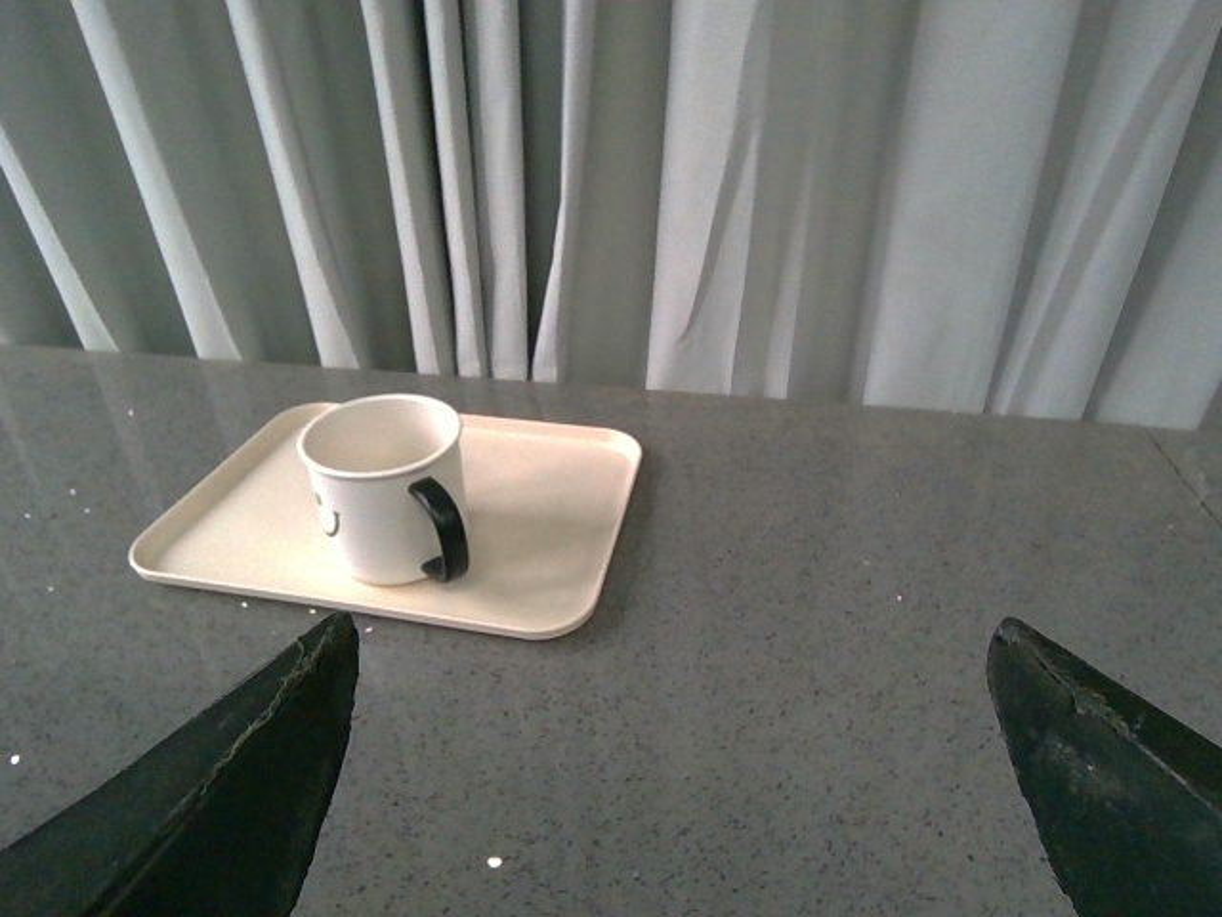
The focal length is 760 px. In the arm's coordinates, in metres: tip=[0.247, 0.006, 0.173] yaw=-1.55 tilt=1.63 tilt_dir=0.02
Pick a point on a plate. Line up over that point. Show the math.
Plate: pixel (545, 518)
Where the gripper would land: below the image
Offset right in the image: about -0.059 m
Offset up in the image: about 0.373 m
Image right, in the arm's axes = (cos(yaw), sin(yaw)) = (cos(-1.55), sin(-1.55)) = (0.021, -1.000)
Image up, in the arm's axes = (-sin(yaw), cos(yaw)) = (1.000, 0.021)
Move = offset right * image right + offset up * image up = -0.059 * (0.021, -1.000) + 0.373 * (1.000, 0.021) = (0.372, 0.067) m
Target = tip + move = (0.247, 0.006) + (0.372, 0.067) = (0.619, 0.073) m
Length of the move = sqrt(0.372^2 + 0.067^2) = 0.378 m
Already lined up (within 0.02 m)? 0.378 >= 0.02, so no
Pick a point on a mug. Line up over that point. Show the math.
Mug: pixel (386, 488)
Where the gripper would land: below the image
Offset right in the image: about -0.136 m
Offset up in the image: about 0.291 m
Image right, in the arm's axes = (cos(yaw), sin(yaw)) = (cos(-1.55), sin(-1.55)) = (0.021, -1.000)
Image up, in the arm's axes = (-sin(yaw), cos(yaw)) = (1.000, 0.021)
Move = offset right * image right + offset up * image up = -0.136 * (0.021, -1.000) + 0.291 * (1.000, 0.021) = (0.288, 0.142) m
Target = tip + move = (0.247, 0.006) + (0.288, 0.142) = (0.535, 0.148) m
Length of the move = sqrt(0.288^2 + 0.142^2) = 0.321 m
Already lined up (within 0.02 m)? 0.321 >= 0.02, so no
